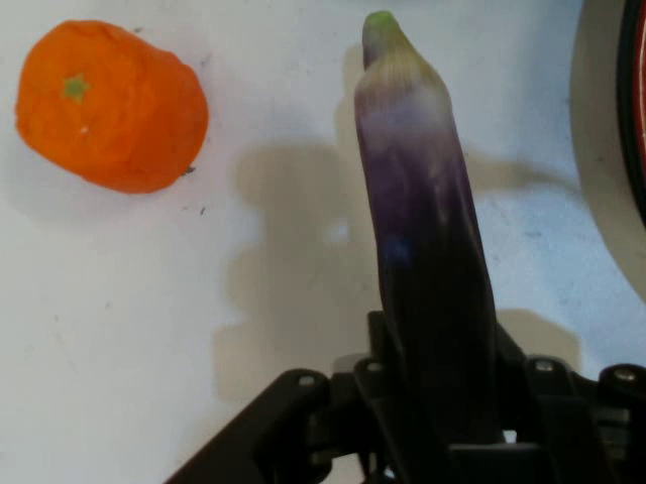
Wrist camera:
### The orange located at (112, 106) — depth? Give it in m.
0.204 m.

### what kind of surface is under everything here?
a white, slightly dirty flat surface

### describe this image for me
A black gripper holds a dark purple eggplant over a white surface, with a wrinkled orange fruit at the upper left and part of a round object with a black and red rim at the right edge.

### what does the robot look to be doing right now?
gripping an item of produce

